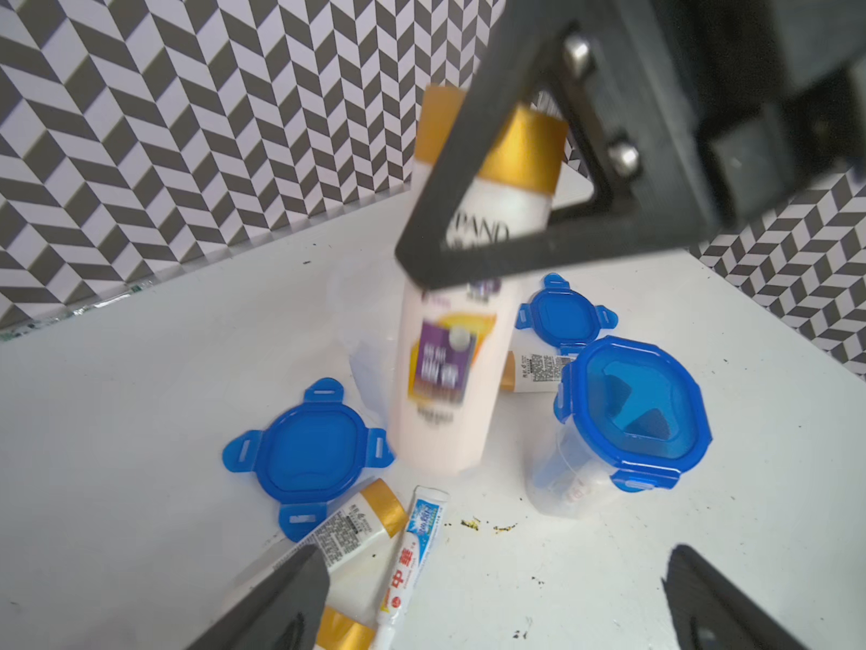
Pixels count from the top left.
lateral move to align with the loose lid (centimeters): left: 14
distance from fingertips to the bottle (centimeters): 5
